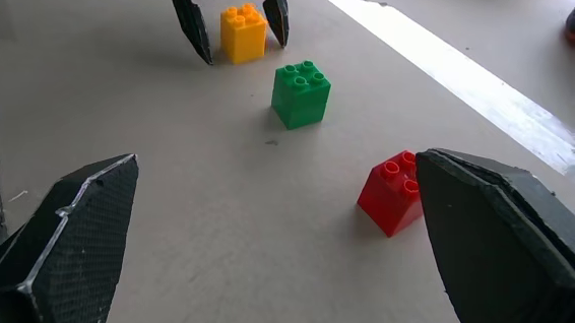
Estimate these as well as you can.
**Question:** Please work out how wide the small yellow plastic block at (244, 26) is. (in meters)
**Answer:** 0.04 meters

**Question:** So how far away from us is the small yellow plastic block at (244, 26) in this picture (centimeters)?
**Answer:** 34 centimeters

